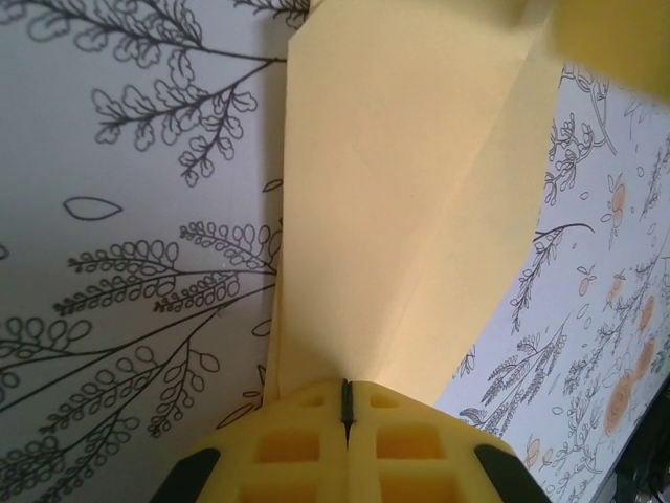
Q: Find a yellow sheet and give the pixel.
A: [408, 210]
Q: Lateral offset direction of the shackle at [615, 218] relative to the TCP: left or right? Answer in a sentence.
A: I don't see the shackle anywhere in the frame.
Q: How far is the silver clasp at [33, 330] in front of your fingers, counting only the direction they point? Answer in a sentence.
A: I don't see any silver clasp in this image.
